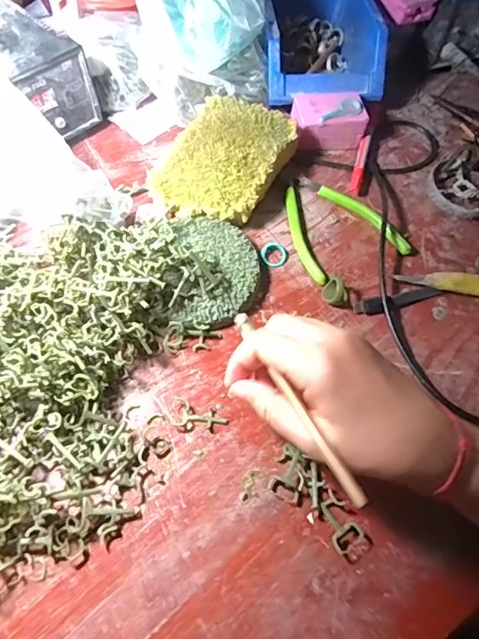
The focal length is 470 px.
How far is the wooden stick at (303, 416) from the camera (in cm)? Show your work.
Edges: (236, 314), (365, 506)
Real size ≈ 13.8 cm
Size in the image = √((365 - 236)² + (506 - 314)²) = 231 px
Distance from the camera = focal length × real size / size in the image = 470 × 13.8 / 231 = 28.1 cm
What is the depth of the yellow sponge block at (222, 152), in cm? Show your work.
Edges: (261, 104), (183, 215)
Real size ≈ 12.8 cm
Size in the image = √((261 - 183)² + (215 - 104)²) = 136 px
Distance from the camera = focal length × real size / size in the image = 470 × 12.8 / 136 = 44.2 cm
